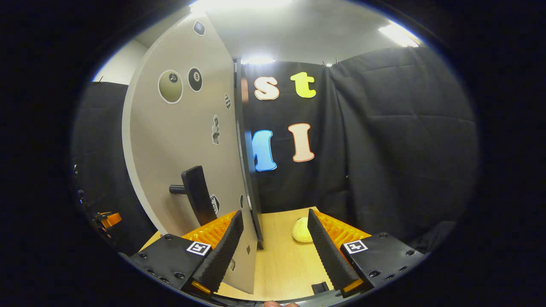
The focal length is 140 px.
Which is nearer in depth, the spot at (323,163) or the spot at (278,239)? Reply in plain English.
Going with the spot at (278,239).
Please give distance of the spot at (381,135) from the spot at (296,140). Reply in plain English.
My estimate is 24.0 inches.
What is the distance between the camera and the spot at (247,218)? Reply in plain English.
The camera is 15.7 inches from the spot at (247,218).
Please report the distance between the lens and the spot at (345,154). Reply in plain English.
About 36.0 inches.
